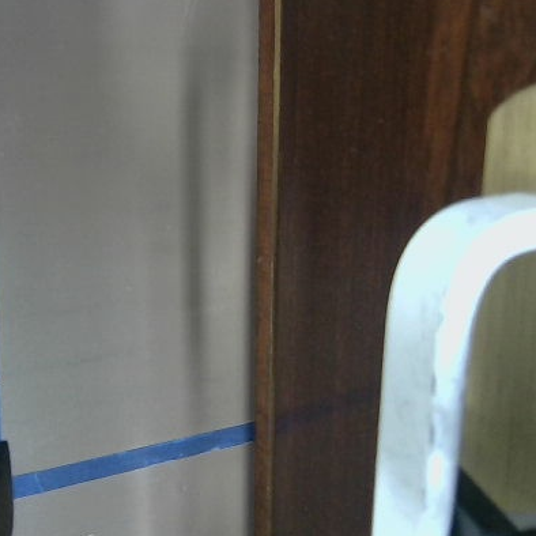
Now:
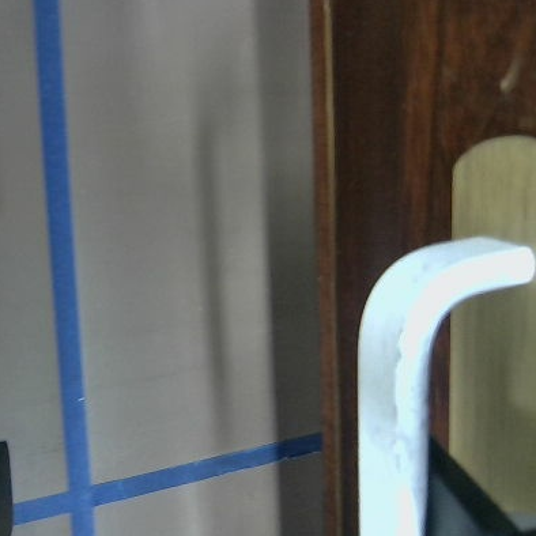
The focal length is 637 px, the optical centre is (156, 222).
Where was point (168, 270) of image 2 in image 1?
[95, 246]
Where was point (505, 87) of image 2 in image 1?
moved
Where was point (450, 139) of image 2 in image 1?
moved
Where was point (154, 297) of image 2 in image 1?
[79, 275]
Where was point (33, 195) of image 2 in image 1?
out of view
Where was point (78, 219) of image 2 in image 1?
out of view
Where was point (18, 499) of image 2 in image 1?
out of view
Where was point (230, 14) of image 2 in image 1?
out of view
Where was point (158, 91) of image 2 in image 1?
[89, 47]
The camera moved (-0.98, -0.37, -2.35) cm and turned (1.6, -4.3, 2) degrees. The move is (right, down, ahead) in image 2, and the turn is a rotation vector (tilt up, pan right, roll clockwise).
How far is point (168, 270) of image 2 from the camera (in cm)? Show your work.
In image 1: (95, 246)
Lens distortion: small
Without the rotation = (95, 246) rotated by (-1.6, 4.3, -2) degrees = (144, 265)
Parallax in x = 144 - 168 = -24 px
Pixels from centre = 144 - 156 = -12 px
Depth = (focal length × move right - pixels from centre × move ahead) / parallax = (637 × (-0.98) - (-12) × (-2.35)) / (-24) = (-624.26 - 28.2) / (-24) = -652.46 / (-24) = 27.2 cm
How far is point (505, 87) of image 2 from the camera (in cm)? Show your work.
In image 1: it moved, so can't triangulate
Depth ≈ 15.6 cm
